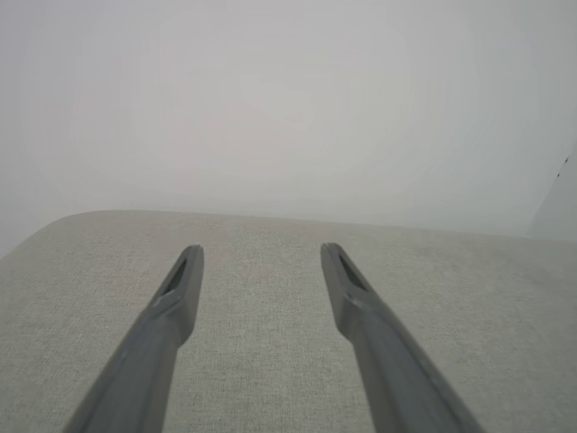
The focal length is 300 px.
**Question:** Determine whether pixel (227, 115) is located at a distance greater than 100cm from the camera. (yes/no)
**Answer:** No.

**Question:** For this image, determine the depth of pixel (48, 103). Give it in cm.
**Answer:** It's roughly 50.1cm from the lens.

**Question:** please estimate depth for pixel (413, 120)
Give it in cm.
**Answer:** 60.9cm from the camera.

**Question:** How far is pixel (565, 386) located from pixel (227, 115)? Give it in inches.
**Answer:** It comes to 22.4in.

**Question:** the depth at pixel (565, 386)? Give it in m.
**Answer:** It's 0.261m away.

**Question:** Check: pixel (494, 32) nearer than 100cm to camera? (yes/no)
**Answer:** Yes.

